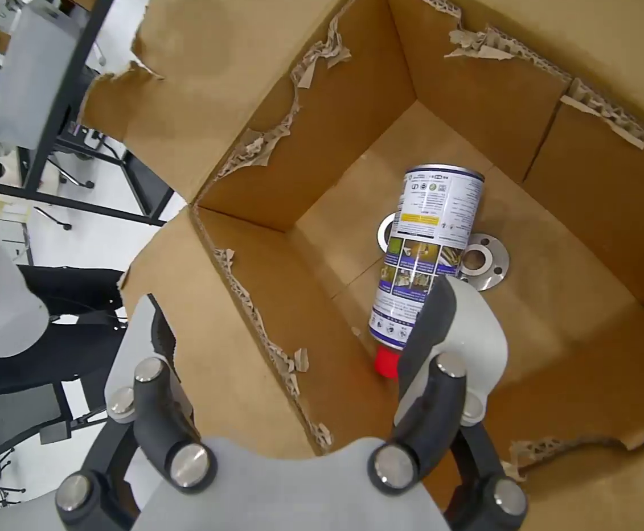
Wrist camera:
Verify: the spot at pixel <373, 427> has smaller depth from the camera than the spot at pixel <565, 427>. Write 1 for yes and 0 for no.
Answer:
0
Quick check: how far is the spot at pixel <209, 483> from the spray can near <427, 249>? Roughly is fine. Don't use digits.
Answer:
two hundred twenty-one millimetres
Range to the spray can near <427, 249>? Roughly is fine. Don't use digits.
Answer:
two hundred thirty-six millimetres
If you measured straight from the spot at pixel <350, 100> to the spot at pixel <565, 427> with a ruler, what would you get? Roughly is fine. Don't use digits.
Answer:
two hundred ninety-three millimetres
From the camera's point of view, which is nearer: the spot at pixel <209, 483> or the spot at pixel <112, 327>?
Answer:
the spot at pixel <209, 483>
